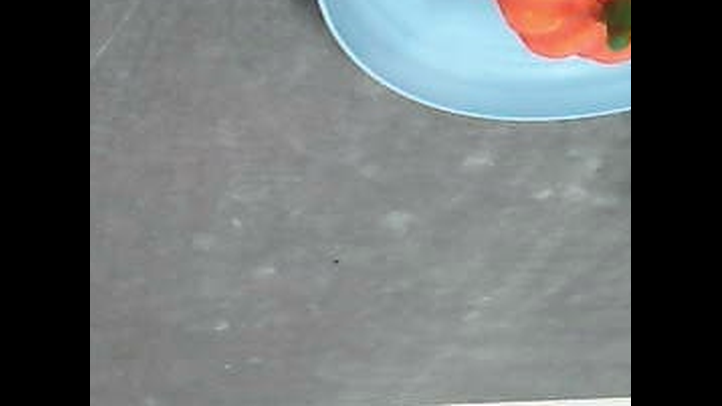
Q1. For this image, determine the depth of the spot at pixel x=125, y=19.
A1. 31 centimeters

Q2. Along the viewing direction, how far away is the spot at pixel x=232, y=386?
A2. 68 centimeters

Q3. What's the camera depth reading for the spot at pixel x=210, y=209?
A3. 44 centimeters

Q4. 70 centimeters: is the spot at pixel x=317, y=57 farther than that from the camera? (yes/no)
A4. no

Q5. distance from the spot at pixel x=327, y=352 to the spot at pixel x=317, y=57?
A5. 33 centimeters

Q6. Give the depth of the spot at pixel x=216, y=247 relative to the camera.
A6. 48 centimeters

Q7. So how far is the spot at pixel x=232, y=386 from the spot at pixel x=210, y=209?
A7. 27 centimeters

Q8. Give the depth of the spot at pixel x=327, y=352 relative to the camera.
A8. 64 centimeters

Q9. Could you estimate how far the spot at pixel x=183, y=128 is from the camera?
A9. 38 centimeters

